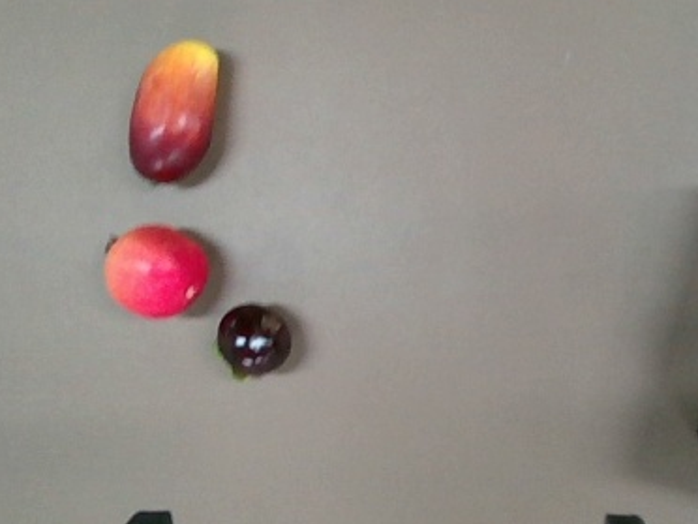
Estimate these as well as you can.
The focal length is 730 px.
In the real scene, the point at (x=334, y=143) and the point at (x=299, y=46) are separated by 0.090 m, point to point.
The z-distance from the camera to the point at (x=351, y=21) is 0.630 m.
The point at (x=124, y=299) is at a depth of 0.610 m.
The camera sees the point at (x=126, y=121) at a depth of 0.675 m.
The point at (x=299, y=46) has a depth from the camera of 0.640 m.
